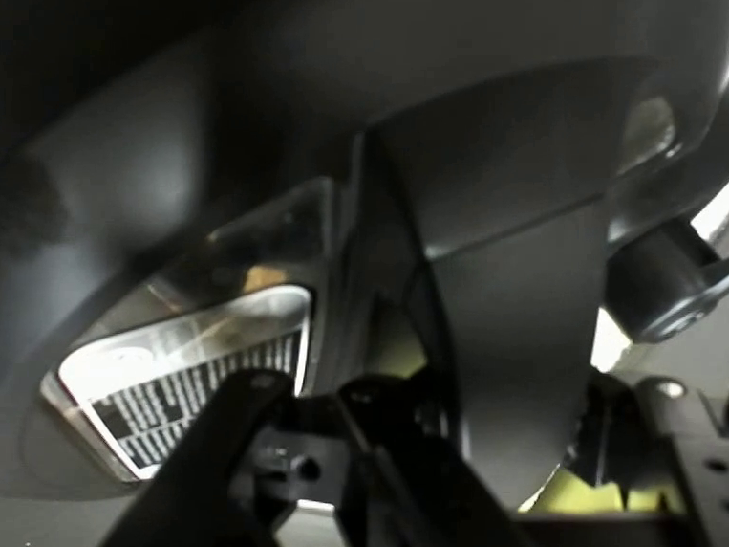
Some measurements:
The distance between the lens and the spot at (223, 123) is 10.2 centimetres.
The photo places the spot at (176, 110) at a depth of 10.0 centimetres.
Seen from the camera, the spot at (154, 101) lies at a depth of 9.9 centimetres.
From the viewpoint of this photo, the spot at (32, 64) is 10.0 centimetres away.
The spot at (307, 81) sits 10.0 centimetres from the camera.
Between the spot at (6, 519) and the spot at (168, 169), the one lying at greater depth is the spot at (6, 519).
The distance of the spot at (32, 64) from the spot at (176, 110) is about 2.1 centimetres.
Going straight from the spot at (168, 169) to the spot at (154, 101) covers 1.0 centimetres.
